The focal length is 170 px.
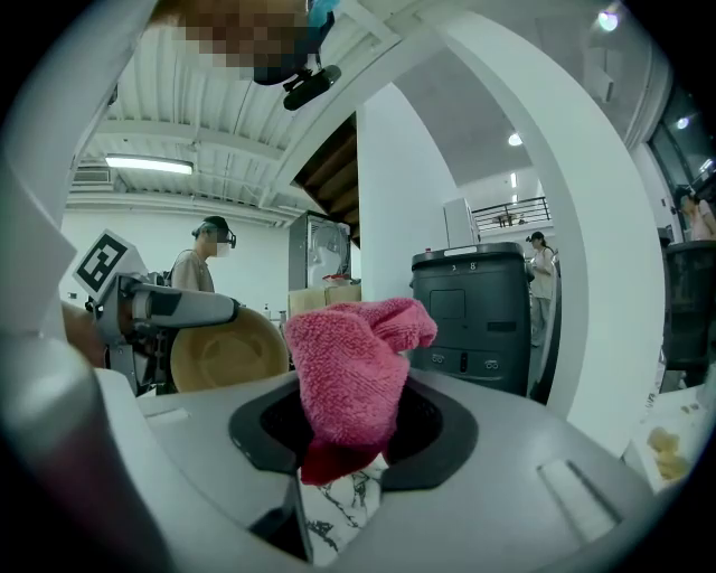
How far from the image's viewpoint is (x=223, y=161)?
1.636m

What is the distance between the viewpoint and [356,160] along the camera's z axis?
1697mm

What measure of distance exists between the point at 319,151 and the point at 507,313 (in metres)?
2.516

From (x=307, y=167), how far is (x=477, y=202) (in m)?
4.581

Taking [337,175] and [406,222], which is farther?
[337,175]

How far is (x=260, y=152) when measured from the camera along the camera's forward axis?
5.025 ft

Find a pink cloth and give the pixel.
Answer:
(351, 376)

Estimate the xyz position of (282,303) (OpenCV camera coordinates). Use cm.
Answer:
(-155.0, 43.3, 334.3)

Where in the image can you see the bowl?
[229,351]

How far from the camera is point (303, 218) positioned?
5.540ft

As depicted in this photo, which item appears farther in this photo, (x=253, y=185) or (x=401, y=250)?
(x=253, y=185)

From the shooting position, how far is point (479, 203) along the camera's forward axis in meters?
3.908

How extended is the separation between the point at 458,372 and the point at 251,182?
3311 mm

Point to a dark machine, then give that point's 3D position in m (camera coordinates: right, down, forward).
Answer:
[476,309], at (0.487, 0.107, 0.600)

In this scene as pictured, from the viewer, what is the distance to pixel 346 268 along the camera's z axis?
192.7 centimetres

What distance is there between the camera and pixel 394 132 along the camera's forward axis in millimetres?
1240

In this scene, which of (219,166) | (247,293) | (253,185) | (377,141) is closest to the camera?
(377,141)

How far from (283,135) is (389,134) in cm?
126.4

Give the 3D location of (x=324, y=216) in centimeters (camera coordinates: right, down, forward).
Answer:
(-35.1, -73.8, 177.8)

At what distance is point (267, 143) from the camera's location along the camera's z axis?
1571mm
